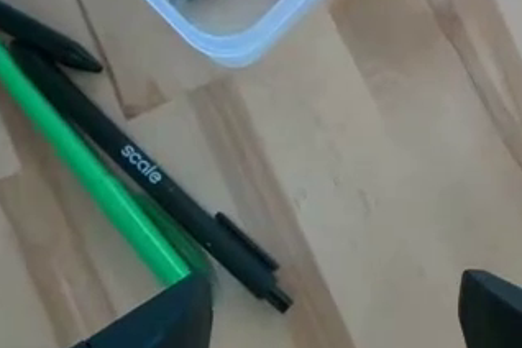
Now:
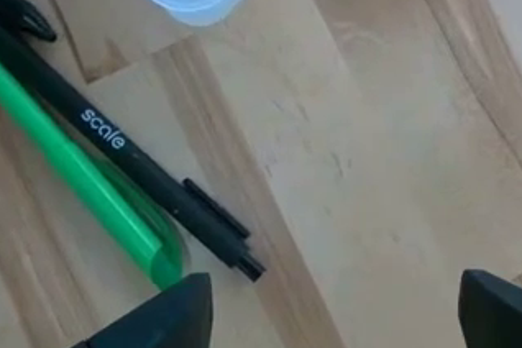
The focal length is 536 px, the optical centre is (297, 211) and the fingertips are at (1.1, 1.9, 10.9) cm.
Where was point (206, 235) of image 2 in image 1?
[236, 266]
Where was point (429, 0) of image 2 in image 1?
[456, 44]
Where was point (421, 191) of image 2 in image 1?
[446, 228]
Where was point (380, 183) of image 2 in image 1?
[406, 220]
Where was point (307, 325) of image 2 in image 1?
out of view
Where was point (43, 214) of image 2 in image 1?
[82, 244]
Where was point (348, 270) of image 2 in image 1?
[374, 304]
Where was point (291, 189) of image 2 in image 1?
[319, 224]
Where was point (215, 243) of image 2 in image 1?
[245, 275]
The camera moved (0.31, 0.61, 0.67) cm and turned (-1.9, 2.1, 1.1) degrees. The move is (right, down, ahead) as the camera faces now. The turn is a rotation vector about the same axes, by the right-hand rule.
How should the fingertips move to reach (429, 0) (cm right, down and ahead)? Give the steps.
In image 1: (456, 44)
Lens distortion: small
Without the rotation = (456, 44) rotated by (1.9, -2.1, -1.1) degrees = (433, 23)
Shift in y = 23 - 0 = 23 px
Pixels from centre = 23 - 211 = -188 px
Depth = (focal length * move down - pixels from centre * move ahead) / shift = (536 * 0.61 - (-188) * 0.67) / 23 = (326.96 - (-125.96)) / 23 = 452.92 / 23 = 19.7 cm
Right of the camera = (x - centre x) * depth / focal length = (429 - 297) * 19.7 / 536 = 4.9 cm
Down from the camera = (y - centre y) * depth / focal length = (0 - 211) * 19.7 / 536 = -7.8 cm
Offset = (right, down, depth) - fingertips = (4.9, -7.8, 19.7) - (1.1, 1.9, 10.9) = (3.8, -9.7, 8.8) cm
Between the fingers? no
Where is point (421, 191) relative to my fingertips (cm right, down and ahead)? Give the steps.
In image 1: (446, 228)
Lens distortion: small, but there's too little parallax to triangulate reliably
Depth by eye ~ 18.9 cm
Right of the camera = (x - centre x) * depth / focal length = (421 - 297) * 18.9 / 536 = 4.4 cm
Down from the camera = (y - centre y) * depth / focal length = (191 - 211) * 18.9 / 536 = -0.7 cm
Offset = (right, down, depth) - fingertips = (4.4, -0.7, 18.9) - (1.1, 1.9, 10.9) = (3.3, -2.6, 8.0) cm
Between the fingers? no
